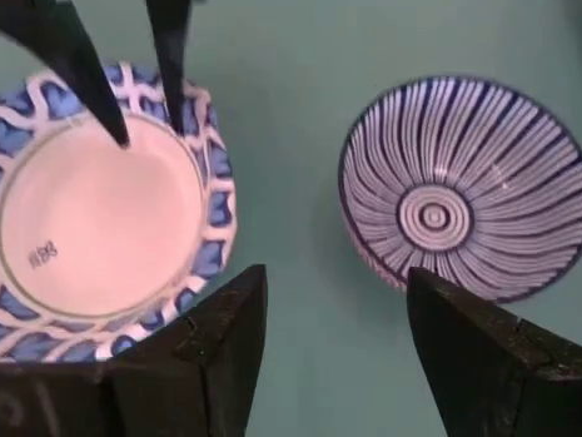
The approach depth from the fingertips to the grey-blue striped bowl at pixel <466, 185> is about 138 mm.
To be level with the wide blue-and-white bowl at pixel <60, 224>, the gripper must still advance 139 mm.
The left/right displacement of the grey-blue striped bowl at pixel <466, 185> relative to the tool tip is 87 mm to the right.
